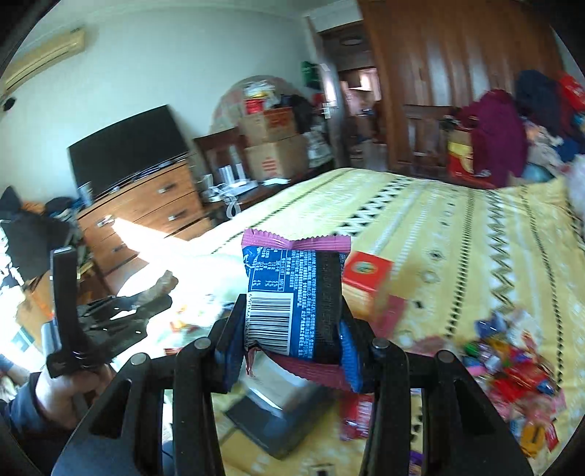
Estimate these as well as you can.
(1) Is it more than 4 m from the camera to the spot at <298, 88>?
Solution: no
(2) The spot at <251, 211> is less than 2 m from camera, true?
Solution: yes
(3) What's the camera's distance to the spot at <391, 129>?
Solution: 1.64 m
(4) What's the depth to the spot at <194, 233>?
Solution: 1.29 m
